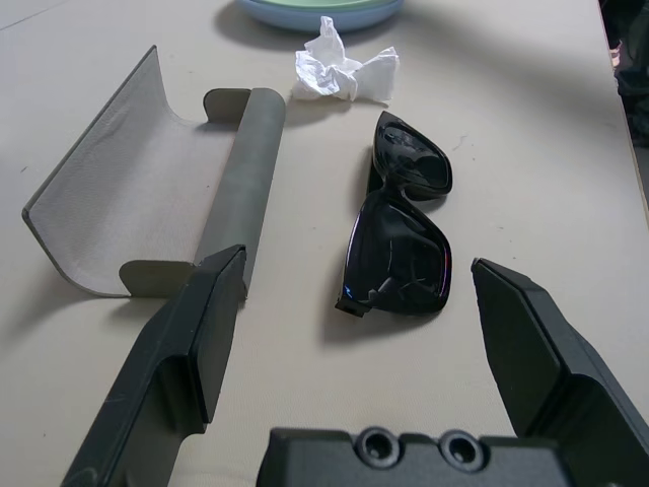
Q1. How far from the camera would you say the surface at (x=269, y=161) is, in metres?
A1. 0.240 metres

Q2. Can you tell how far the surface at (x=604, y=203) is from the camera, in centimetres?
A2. 23.1 centimetres

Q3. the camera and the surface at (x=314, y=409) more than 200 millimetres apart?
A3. no

